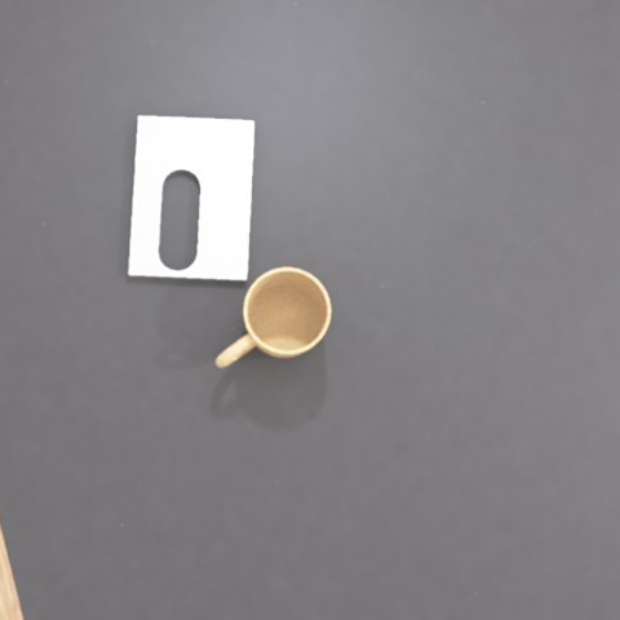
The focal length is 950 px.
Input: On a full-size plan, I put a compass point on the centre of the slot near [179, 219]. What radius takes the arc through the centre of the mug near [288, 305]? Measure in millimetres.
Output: About 145 mm
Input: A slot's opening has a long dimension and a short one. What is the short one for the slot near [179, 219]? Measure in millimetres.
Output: About 41 mm
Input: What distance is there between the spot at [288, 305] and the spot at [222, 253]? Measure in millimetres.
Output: About 84 mm
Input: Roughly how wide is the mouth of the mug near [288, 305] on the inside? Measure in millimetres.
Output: About 76 mm
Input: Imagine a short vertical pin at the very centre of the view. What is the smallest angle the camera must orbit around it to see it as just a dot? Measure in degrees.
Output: About 9°
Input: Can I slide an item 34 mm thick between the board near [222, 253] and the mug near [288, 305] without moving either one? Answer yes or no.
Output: No
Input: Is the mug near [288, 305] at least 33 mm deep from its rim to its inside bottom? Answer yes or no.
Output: Yes
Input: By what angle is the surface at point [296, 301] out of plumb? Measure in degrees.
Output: About 90°
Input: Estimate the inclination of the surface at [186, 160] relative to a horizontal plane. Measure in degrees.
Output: About 0°
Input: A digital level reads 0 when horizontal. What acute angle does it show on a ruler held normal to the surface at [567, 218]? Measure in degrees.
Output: About 90°
